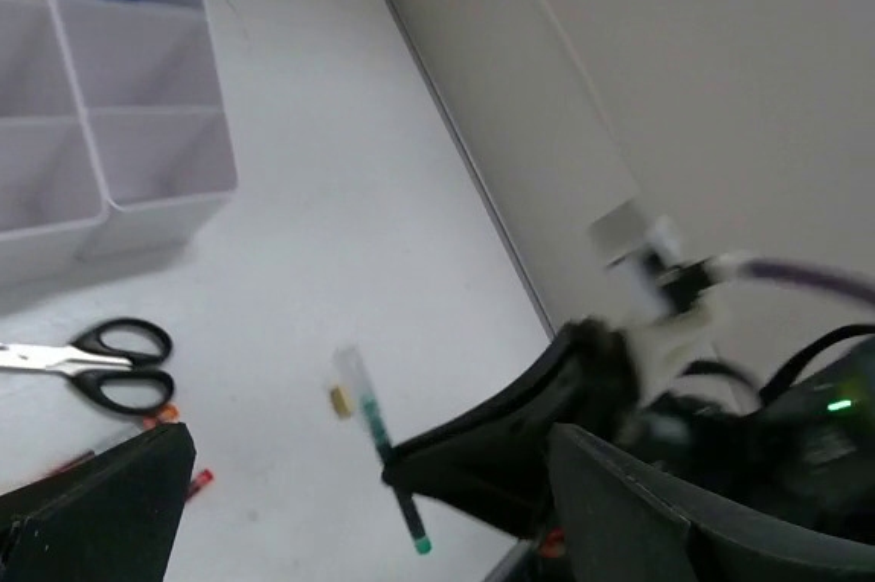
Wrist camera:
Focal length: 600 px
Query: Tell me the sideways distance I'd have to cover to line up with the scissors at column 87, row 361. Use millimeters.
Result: 177 millimetres to the left
